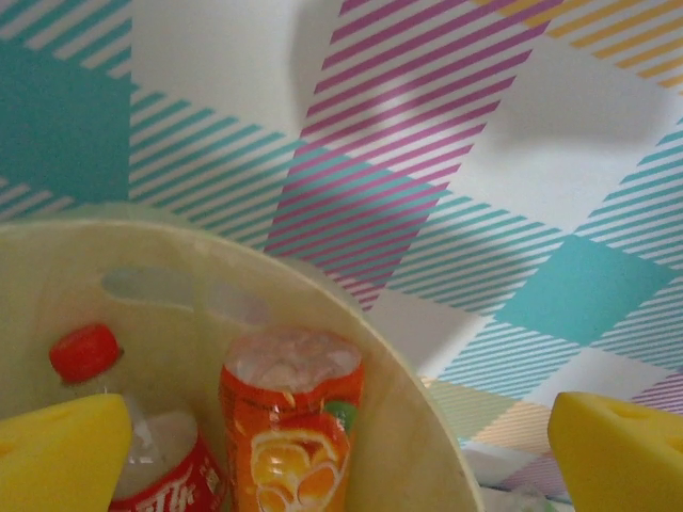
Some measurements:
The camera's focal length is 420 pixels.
Trimming the picture strip by strip from its bottom, does the red cap at <89, 351> survive longer than the crushed plastic bottle at <172, 474>?
Yes.
In photo terms, if a rope tied to the bin at <176, 290> is pulled leftwards, does the bin at <176, 290> move away from the centre or toward the centre?
Away from the centre.
Turning the camera which way, right or left, would fail to move the crushed plastic bottle at <172, 474> toward the centre of the frame?
Right.
